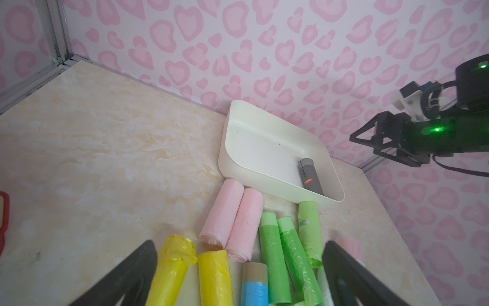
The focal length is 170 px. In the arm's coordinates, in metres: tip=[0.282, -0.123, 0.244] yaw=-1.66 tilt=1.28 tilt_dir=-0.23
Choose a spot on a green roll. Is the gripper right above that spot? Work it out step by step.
Green roll: pixel (272, 254)
Going straight down, the gripper lands at: (174, 298)
Error right in the picture ≈ 0.163 m
Error up in the picture ≈ 0.067 m
Picture right, in the arm's axes = (cos(yaw), sin(yaw)) = (cos(-1.66), sin(-1.66)) = (-0.089, -0.996)
Picture up, in the arm's axes = (-sin(yaw), cos(yaw)) = (0.996, -0.089)
Move = error right · picture right + error up · picture up = 0.163 · (-0.089, -0.996) + 0.067 · (0.996, -0.089) = (0.052, -0.168) m
New position = tip + move = (0.282, -0.123) + (0.052, -0.168) = (0.334, -0.291) m
Length of the move = √(0.052² + (-0.168)²) = 0.176 m
Lined up (within 0.02 m)? 0.176 ≥ 0.02, so no
